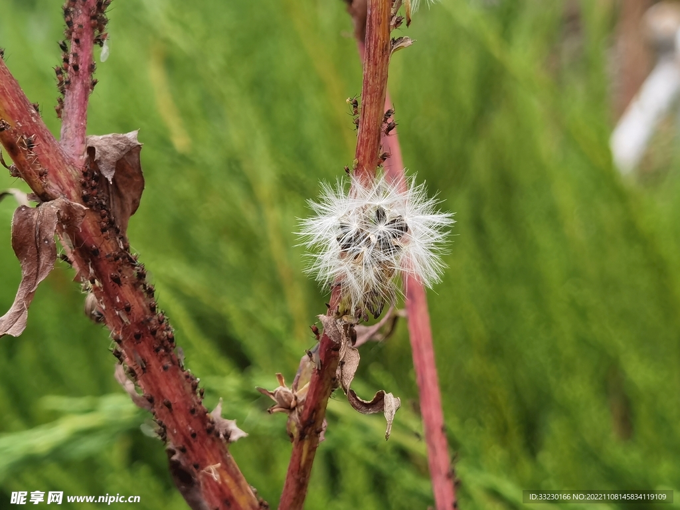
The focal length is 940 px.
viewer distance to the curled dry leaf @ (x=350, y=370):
4.6 inches
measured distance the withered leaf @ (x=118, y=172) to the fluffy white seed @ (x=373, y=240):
1.4 inches
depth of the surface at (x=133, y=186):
5.2 inches
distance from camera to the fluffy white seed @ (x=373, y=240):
5.2 inches
